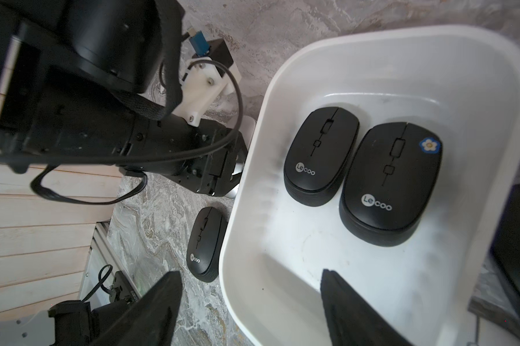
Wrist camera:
how should the end effector move to reach the flower sticker located at x=430, y=145, relative to itself
1) right 13.3 centimeters; down 3.8 centimeters; forward 7.7 centimeters 2) left 13.3 centimeters; up 3.8 centimeters; forward 7.7 centimeters 3) left 13.3 centimeters; down 3.8 centimeters; forward 7.7 centimeters 4) right 13.3 centimeters; up 3.8 centimeters; forward 7.7 centimeters
-> 4)
